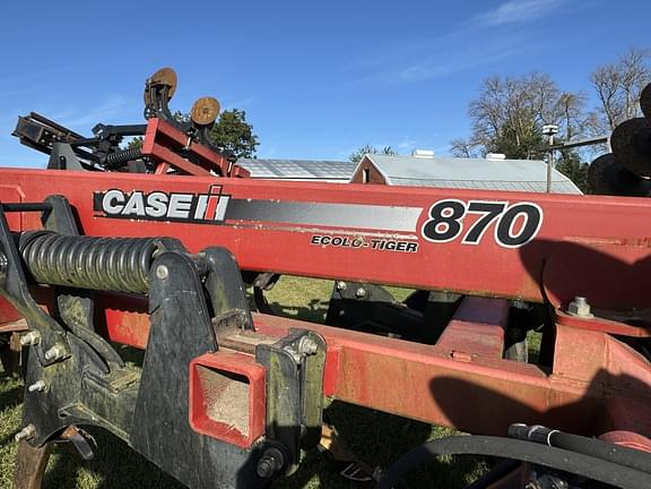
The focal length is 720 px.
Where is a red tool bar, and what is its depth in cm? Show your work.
Position in the image: (459, 372)
Edges: (106, 327), (649, 395)
Apparent span = √((649 - 106)² + (395 - 327)²) = 547 px
True span ≈ 93.6 cm
Depth = focal length × true span / apparent span = 720 × 93.6 / 547 = 123.2 cm
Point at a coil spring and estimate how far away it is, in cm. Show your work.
Position in the image: (89, 260)
Edges: (20, 254), (150, 265)
Apparent span = √((150 - 20)² + (265 - 254)²) = 130 px
True span ≈ 23.0 cm
Depth = focal length × true span / apparent span = 720 × 23.0 / 130 = 127.4 cm
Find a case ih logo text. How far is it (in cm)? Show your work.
Position in the image: (163, 205)
Edges: (94, 204), (226, 206)
Apparent span = √((226 - 94)² + (206 - 204)²) = 132 px
True span ≈ 28.0 cm
Depth = focal length × true span / apparent span = 720 × 28.0 / 132 = 152.7 cm
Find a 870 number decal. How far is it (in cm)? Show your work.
Position in the image: (488, 213)
Edges: (425, 222), (541, 222)
Apparent span = 541 - 425 = 116 px
True span ≈ 20.7 cm
Depth = focal length × true span / apparent span = 720 × 20.7 / 116 = 128.5 cm
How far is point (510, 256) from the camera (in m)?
1.269
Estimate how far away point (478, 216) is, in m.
1.284
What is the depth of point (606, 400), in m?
1.144
